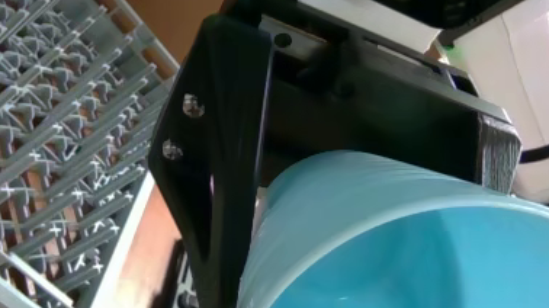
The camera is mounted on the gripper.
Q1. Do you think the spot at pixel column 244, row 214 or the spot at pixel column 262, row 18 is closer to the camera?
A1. spot at pixel column 244, row 214

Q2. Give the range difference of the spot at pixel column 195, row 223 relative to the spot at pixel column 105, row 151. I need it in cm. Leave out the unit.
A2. -48.4

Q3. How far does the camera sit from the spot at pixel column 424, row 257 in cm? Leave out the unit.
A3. 14.4

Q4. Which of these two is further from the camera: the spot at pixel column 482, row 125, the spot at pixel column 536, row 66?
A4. spot at pixel column 536, row 66

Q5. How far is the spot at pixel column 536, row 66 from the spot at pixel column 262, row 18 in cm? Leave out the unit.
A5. 18.5

